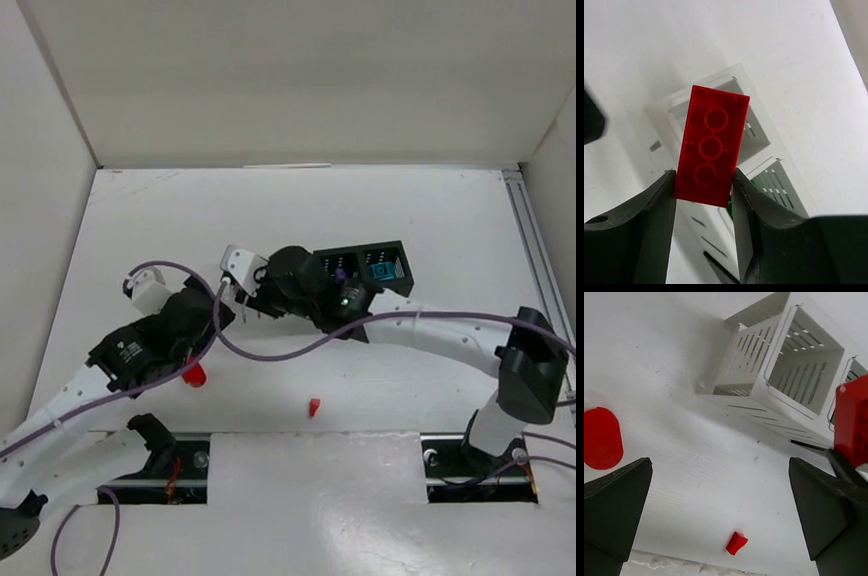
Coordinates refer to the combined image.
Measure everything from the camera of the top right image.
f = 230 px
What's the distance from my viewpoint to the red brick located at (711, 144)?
Around 12.5 cm.
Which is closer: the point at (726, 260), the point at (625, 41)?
The point at (726, 260).
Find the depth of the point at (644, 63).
Around 32.3 cm.
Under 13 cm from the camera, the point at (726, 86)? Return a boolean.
False
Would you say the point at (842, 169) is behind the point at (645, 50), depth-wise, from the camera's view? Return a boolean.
True
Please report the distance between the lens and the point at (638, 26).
Around 32.6 cm.
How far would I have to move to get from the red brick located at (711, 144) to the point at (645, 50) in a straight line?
Around 26.2 cm.
